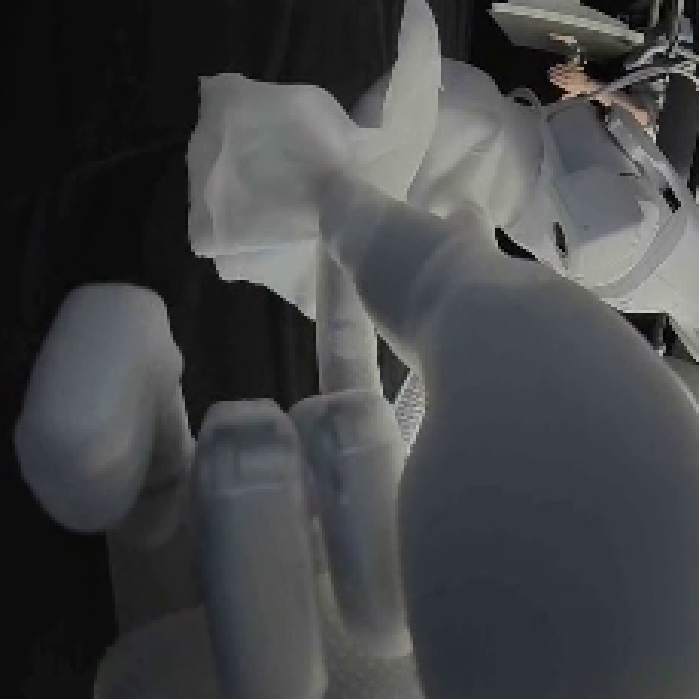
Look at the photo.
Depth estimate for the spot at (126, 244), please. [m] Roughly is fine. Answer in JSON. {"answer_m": 0.61}
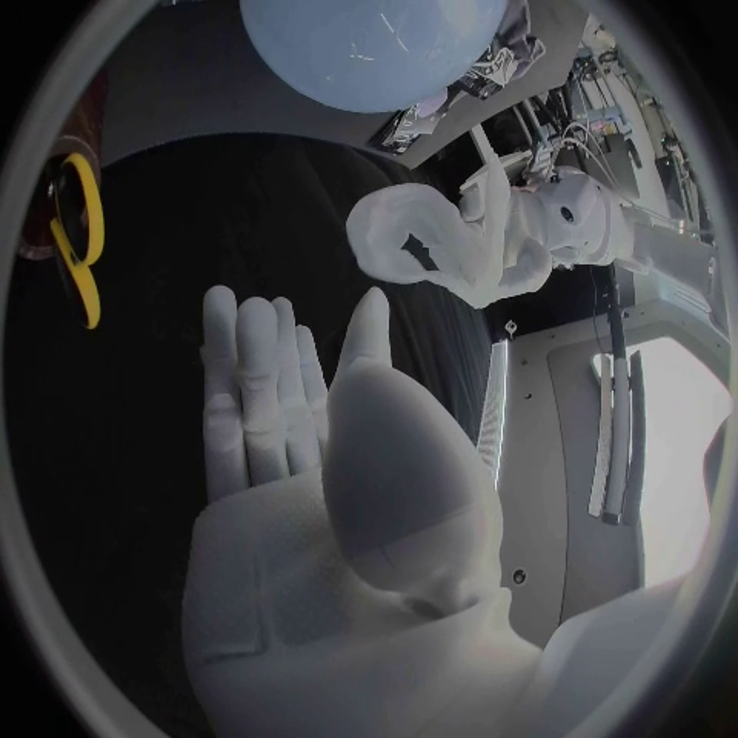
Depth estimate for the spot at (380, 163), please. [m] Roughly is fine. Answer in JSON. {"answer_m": 1.03}
